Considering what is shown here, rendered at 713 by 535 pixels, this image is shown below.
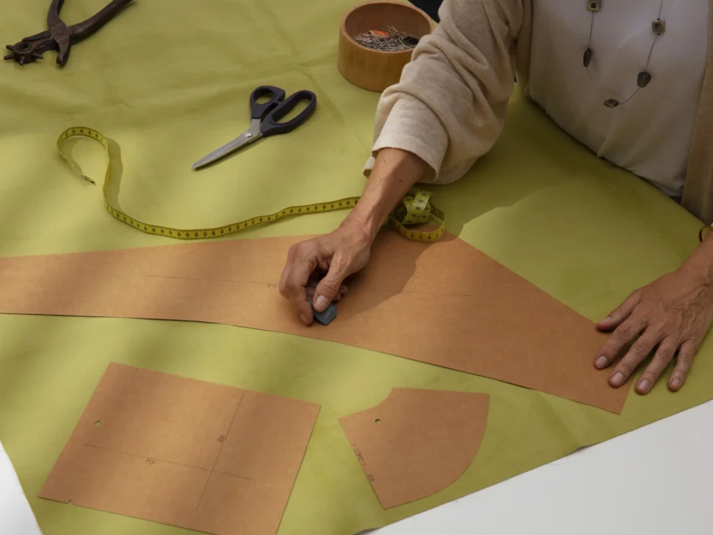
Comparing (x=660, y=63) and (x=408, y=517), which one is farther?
(x=660, y=63)

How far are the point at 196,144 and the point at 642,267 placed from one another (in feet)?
3.32

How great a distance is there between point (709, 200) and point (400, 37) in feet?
2.88

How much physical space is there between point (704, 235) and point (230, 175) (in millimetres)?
1011

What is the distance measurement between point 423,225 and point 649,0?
23.7 inches

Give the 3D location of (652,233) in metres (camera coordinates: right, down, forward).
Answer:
(0.62, -0.07, 1.52)

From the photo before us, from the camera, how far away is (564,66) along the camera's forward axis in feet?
5.19

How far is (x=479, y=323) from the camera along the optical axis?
53.2 inches

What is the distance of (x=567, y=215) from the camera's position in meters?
1.56

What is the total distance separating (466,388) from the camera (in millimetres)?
1252

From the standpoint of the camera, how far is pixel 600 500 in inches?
43.8

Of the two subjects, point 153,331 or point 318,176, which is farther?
point 318,176

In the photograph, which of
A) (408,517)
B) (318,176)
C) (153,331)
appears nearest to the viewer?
(408,517)

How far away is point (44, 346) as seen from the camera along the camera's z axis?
50.1 inches

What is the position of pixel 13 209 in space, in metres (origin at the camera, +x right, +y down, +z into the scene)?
(-0.71, -0.12, 1.51)

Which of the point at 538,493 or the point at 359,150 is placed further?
the point at 359,150

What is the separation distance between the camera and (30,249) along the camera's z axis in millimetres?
1432

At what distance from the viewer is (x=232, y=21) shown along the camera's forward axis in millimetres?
2043

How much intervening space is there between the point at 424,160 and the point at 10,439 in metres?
0.92

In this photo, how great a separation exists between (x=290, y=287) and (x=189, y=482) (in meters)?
0.38

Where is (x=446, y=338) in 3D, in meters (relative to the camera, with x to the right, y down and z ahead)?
(0.16, 0.13, 1.33)

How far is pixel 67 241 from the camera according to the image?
4.77 feet

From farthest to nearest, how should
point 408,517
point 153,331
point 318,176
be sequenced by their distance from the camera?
point 318,176 > point 153,331 > point 408,517
